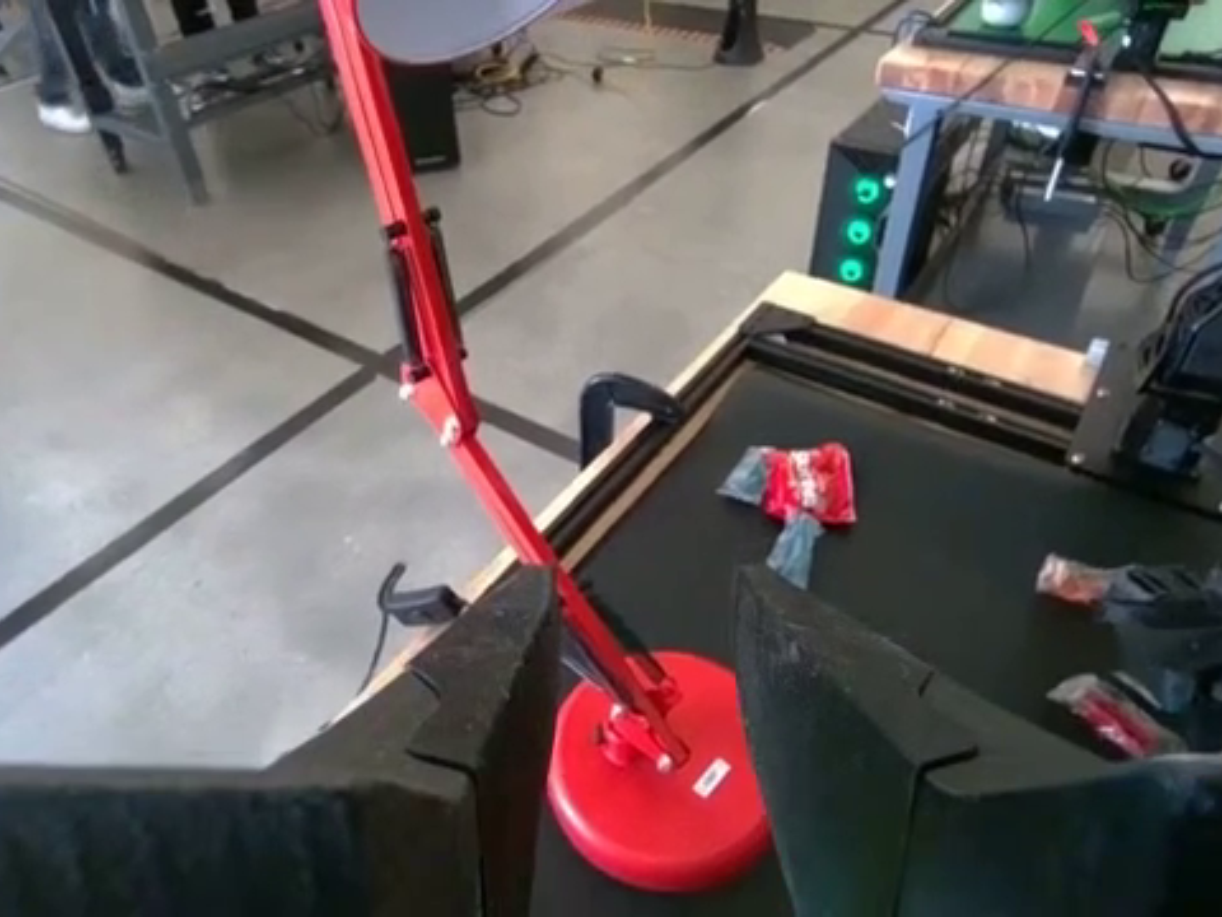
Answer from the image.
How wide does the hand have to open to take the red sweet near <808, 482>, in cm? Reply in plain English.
Somewhere near 6.8 cm.
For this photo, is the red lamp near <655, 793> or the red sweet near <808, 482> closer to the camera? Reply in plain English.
The red lamp is closest.
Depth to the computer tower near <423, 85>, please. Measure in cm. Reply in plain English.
The depth is 323.0 cm.
